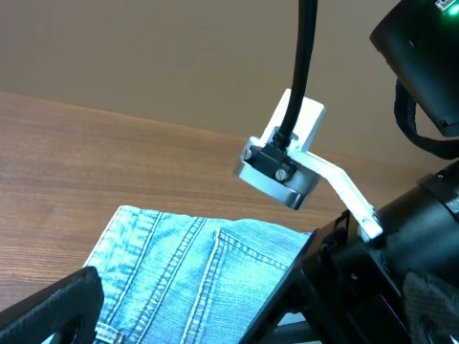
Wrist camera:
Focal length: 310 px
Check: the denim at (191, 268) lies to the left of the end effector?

yes

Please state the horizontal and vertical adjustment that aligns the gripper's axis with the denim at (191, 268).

Move the gripper 5.5 centimetres left and 12.0 centimetres down.

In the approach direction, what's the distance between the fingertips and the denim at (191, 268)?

13.3 centimetres ahead.

